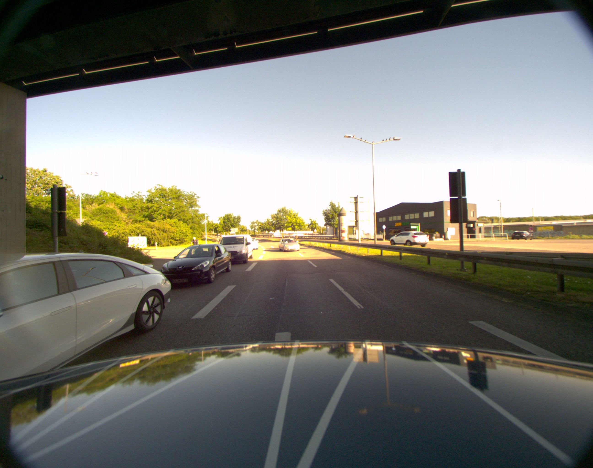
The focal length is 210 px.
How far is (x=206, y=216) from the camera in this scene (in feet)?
189

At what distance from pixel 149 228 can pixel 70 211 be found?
1402cm

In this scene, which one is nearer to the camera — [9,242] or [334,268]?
[9,242]

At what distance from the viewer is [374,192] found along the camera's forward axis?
60.1 feet

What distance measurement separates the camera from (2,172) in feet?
19.4

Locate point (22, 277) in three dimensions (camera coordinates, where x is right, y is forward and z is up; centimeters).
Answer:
(-293, 222, -44)

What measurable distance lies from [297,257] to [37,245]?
43.7ft

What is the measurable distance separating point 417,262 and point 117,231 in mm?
49259

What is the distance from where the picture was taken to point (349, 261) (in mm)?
12644

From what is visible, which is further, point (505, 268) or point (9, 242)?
point (9, 242)

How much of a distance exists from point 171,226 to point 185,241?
4039 mm

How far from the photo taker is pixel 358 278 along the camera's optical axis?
7713 mm

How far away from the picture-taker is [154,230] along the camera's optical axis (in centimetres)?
3904

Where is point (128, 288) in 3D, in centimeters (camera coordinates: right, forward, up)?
(-279, 342, -85)

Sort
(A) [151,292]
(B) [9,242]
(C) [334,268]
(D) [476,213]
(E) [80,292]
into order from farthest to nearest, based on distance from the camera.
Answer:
(D) [476,213], (C) [334,268], (B) [9,242], (A) [151,292], (E) [80,292]

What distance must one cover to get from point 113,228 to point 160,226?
8.33 metres

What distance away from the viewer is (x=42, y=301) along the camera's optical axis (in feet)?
7.63

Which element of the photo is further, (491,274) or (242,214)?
(242,214)

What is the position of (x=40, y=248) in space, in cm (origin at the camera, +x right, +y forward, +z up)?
(-1052, 851, -51)

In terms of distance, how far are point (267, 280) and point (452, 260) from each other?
21.0ft

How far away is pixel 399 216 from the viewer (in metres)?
47.7

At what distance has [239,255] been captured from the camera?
12538mm

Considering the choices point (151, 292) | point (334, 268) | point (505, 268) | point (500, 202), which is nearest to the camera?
point (151, 292)
